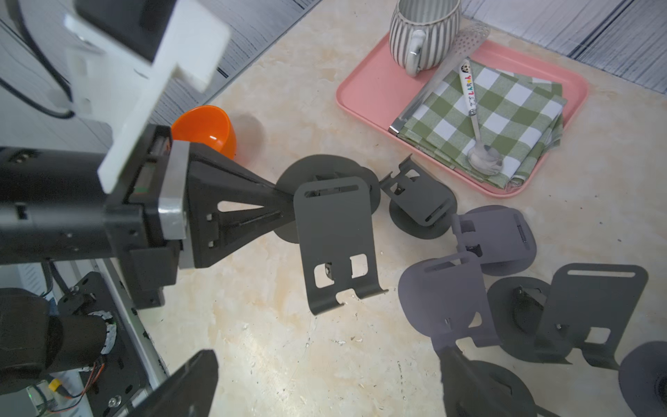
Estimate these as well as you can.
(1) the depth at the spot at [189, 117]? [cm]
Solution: About 37.7 centimeters from the camera.
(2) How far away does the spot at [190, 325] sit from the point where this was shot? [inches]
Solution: 12.7 inches or so.
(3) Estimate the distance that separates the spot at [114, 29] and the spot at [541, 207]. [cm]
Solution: The distance is about 40.4 centimeters.
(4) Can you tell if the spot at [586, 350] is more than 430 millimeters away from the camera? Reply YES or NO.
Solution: NO
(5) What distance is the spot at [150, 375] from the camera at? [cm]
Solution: Somewhere near 30.6 centimeters.
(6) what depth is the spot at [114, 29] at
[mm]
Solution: 91 millimeters or so.
